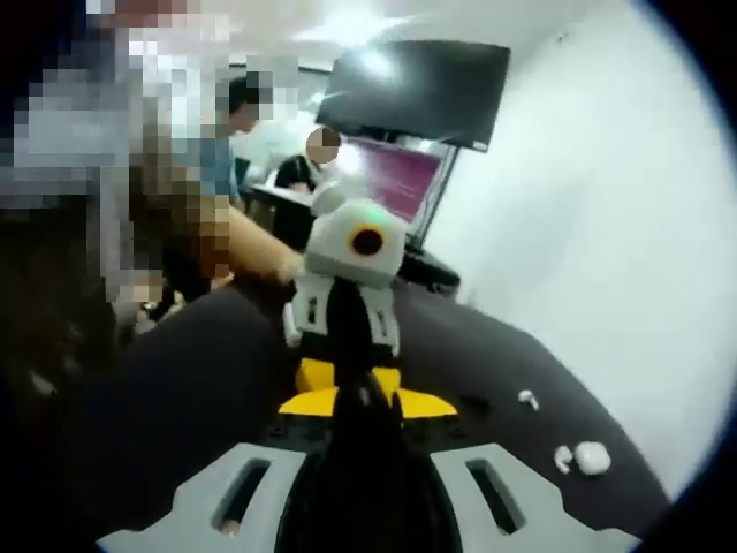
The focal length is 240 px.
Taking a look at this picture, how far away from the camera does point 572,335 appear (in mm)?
448

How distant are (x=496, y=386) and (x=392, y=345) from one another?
0.181 metres

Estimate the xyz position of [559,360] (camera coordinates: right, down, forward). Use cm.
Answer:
(49.0, 21.2, 46.0)

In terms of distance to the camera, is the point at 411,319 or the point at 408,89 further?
the point at 408,89

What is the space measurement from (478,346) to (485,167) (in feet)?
4.680

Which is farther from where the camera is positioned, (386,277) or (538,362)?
(538,362)

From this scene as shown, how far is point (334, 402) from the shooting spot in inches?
3.69

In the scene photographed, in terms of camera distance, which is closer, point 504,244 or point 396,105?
point 396,105

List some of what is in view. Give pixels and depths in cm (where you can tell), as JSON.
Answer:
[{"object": "dark monitor", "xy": [415, 86], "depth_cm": 52.5}, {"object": "case", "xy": [592, 457]}]

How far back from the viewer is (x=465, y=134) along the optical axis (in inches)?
18.57

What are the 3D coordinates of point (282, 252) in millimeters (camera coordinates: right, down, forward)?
(-109, -32, 293)

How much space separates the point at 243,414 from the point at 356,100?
84.7 cm

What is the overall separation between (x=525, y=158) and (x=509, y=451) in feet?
3.973

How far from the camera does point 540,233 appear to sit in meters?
0.705

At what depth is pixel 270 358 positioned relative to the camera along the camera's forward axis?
0.559 ft

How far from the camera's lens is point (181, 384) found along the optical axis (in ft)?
0.347

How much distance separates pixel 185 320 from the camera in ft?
0.523

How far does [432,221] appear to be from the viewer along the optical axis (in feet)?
7.225
